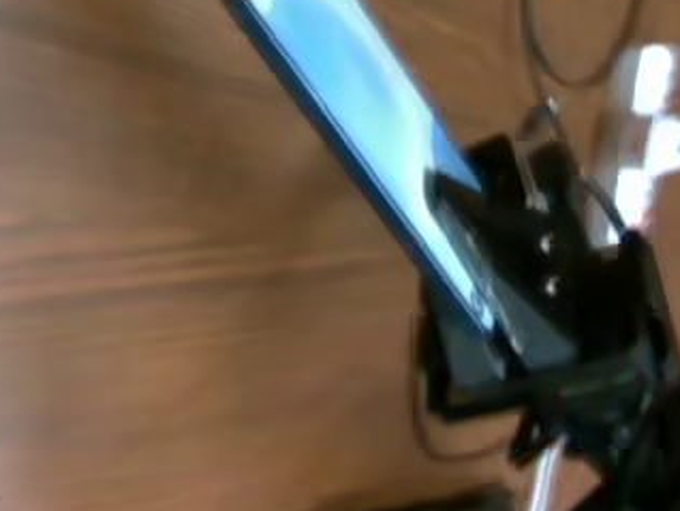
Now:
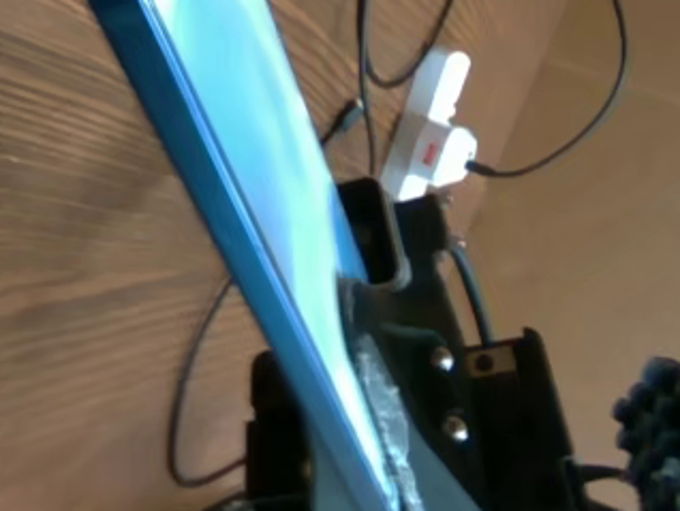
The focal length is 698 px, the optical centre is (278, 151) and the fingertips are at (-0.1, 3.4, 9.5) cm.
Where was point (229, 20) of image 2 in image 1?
[325, 21]
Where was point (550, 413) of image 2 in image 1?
[637, 280]
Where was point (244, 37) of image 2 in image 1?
[339, 30]
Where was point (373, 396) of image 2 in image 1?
[455, 246]
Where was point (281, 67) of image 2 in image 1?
[375, 46]
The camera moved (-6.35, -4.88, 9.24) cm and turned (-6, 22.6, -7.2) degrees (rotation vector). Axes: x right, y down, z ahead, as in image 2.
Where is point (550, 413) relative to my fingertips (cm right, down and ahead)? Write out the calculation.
Same point in image 1: (637, 280)
Lens distortion: small
With the camera's turn undone = (637, 280) rotated by (6, -22.6, 7.2) degrees = (320, 218)
Shift in x = 320 - 550 = -230 px
Pixels from centre = 320 - 278 = 42 px
Depth = (focal length * move right - pixels from centre * move ahead) / shift = (698 * (-6.35) - 42 * 9.24) / (-230) = (-4432.3 - 388.08) / (-230) = -4820.38 / (-230) = 21.0 cm
Right of the camera: about 8.3 cm
Down from the camera: about 8.0 cm
Offset = (right, down, depth) - fingertips = (8.3, 8.0, 21.0) - (-0.1, 3.4, 9.5) = (8.4, 4.6, 11.5) cm
If I closed now, would that point be between the fingertips? no
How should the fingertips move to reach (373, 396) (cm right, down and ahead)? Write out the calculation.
Same point in image 1: (455, 246)
Lens distortion: small
With the camera's turn undone = (455, 246) rotated by (6, -22.6, 7.2) degrees = (167, 174)
Shift in y = 174 - 396 = -222 px
Pixels from centre = 174 - 151 = 23 px
Depth = (focal length * move down - pixels from centre * move ahead) / shift = (698 * (-4.88) - 23 * 9.24) / (-222) = (-3406.24 - 212.52) / (-222) = -3618.76 / (-222) = 16.3 cm
Right of the camera = (x - centre x) * depth / focal length = (373 - 278) * 16.3 / 698 = 2.2 cm
Down from the camera = (y - centre y) * depth / focal length = (396 - 151) * 16.3 / 698 = 5.7 cm
Offset = (right, down, depth) - fingertips = (2.2, 5.7, 16.3) - (-0.1, 3.4, 9.5) = (2.3, 2.3, 6.8) cm
If I closed now, would that point be between the fingertips? no
